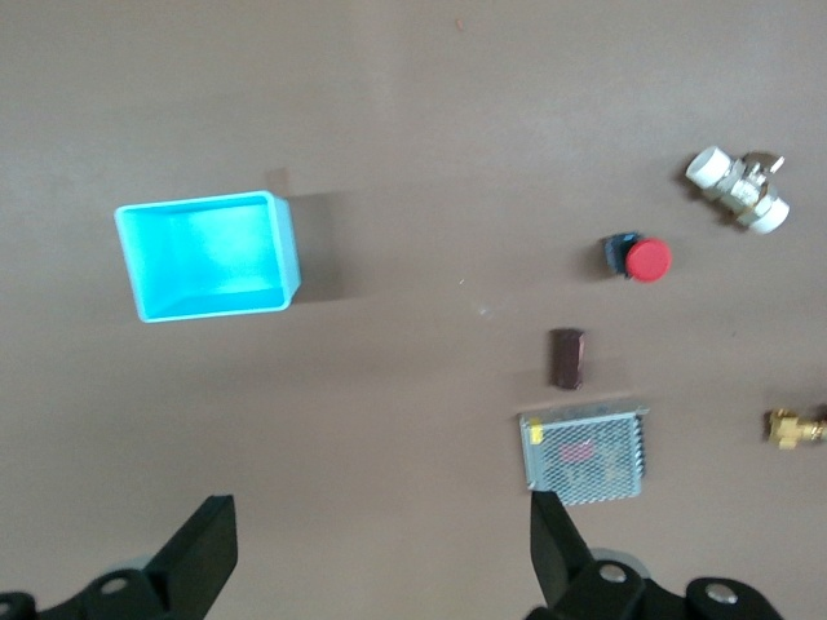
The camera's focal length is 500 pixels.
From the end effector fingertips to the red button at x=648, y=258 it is 0.368 m.
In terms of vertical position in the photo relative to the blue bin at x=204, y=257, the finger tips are further down.
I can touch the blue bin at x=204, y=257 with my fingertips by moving 0.213 m left, 0.091 m up and 0.367 m forward.
